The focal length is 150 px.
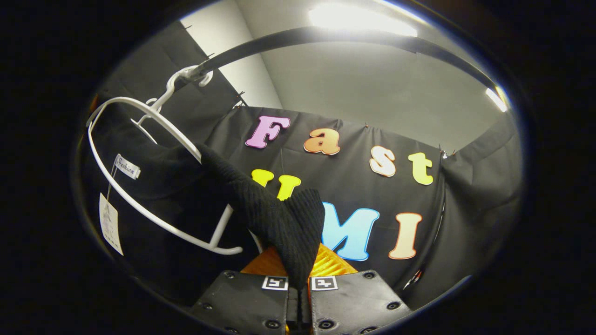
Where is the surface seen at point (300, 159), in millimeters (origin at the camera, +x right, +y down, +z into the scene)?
(10, -77, 874)

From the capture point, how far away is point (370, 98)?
73.41 inches

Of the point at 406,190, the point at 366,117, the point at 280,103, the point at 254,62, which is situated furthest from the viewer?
the point at 280,103

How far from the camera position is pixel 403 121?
1.91m

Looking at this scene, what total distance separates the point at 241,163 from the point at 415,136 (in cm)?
279.0

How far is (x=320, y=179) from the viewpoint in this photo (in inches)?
31.06

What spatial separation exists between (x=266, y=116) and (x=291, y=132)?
0.29m

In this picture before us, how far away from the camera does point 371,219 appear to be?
62.4cm

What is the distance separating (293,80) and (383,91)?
1489 millimetres

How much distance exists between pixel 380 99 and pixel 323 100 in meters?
0.99

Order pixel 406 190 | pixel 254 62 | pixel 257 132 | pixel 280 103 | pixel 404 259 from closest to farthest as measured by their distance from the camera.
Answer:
pixel 404 259, pixel 406 190, pixel 257 132, pixel 254 62, pixel 280 103

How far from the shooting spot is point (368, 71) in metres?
1.43

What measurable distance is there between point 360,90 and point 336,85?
0.38 m

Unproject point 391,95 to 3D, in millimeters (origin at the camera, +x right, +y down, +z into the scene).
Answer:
(1353, -1252, 1602)

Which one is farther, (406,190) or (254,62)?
(254,62)

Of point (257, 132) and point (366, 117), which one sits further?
point (366, 117)

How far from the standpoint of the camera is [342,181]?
76.5 centimetres

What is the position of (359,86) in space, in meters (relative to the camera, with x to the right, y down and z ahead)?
(0.893, -1.412, 1.757)

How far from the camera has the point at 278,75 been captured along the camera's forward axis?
2.10m

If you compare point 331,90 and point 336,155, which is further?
point 331,90

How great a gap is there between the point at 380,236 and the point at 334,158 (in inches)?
21.55

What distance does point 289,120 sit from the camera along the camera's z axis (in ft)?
3.49

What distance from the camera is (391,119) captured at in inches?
79.64
